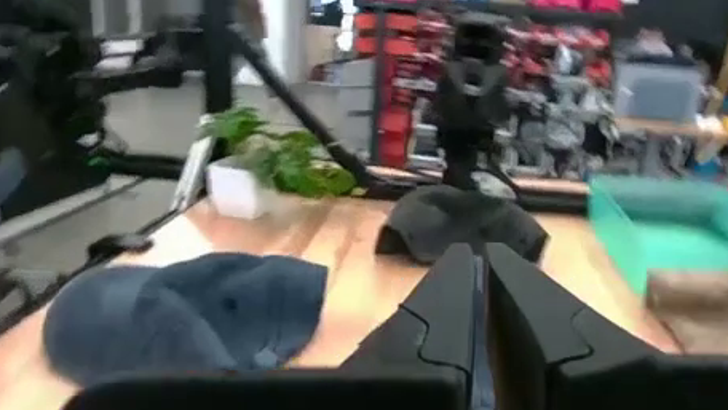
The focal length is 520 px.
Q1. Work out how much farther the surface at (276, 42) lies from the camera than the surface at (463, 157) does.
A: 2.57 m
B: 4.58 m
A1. B

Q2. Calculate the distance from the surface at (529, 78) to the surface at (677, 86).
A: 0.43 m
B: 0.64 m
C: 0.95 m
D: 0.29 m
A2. B

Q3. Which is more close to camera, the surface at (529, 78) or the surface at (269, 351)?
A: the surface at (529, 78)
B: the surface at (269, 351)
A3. B

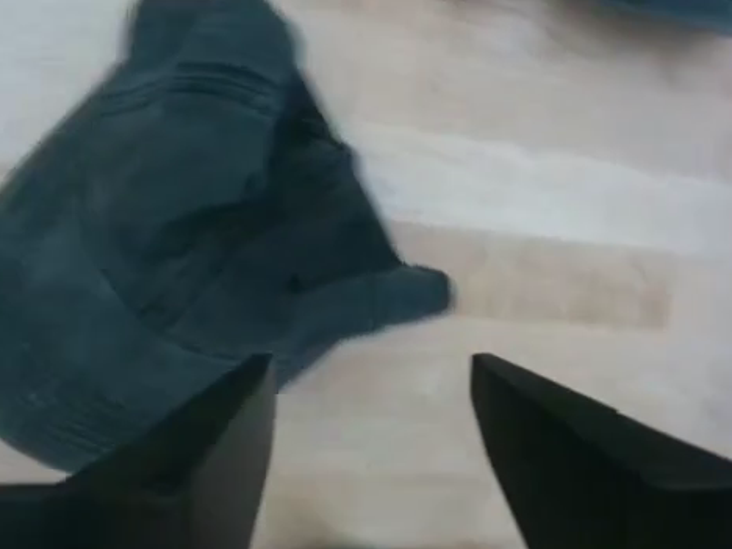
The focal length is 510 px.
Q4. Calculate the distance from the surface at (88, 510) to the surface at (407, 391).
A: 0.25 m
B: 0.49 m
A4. A

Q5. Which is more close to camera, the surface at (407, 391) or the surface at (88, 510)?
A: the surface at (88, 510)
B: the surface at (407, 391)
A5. A

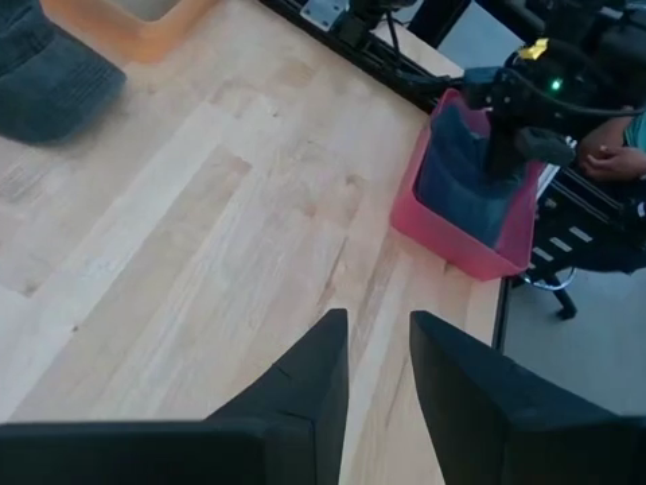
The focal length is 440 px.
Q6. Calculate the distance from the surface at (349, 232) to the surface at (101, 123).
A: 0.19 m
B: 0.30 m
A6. B

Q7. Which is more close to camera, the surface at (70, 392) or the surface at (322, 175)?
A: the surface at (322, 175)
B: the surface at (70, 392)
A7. B

